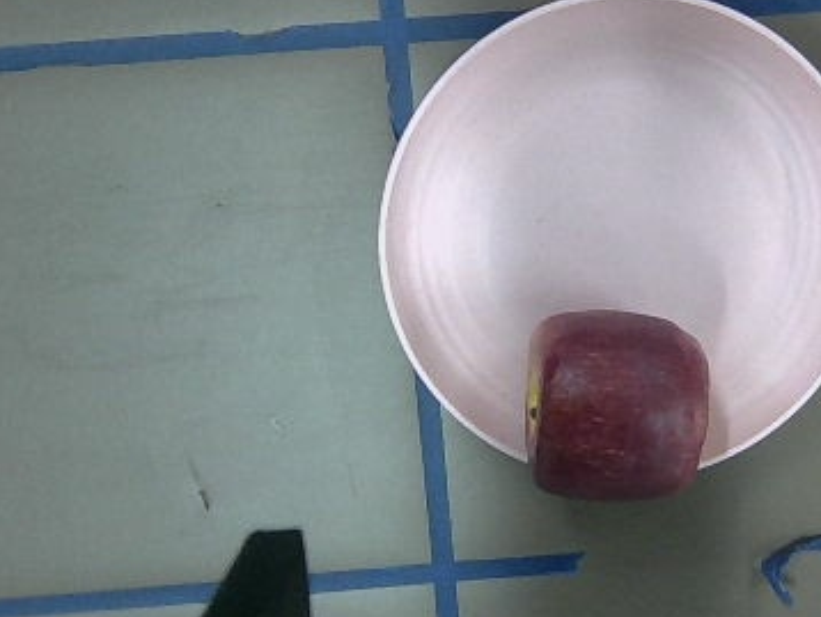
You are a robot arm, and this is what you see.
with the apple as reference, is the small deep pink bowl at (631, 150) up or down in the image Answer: up
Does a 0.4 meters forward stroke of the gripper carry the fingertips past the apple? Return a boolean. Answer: true
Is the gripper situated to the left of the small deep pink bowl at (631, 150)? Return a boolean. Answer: true
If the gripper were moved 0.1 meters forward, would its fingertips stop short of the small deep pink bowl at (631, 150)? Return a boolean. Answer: true
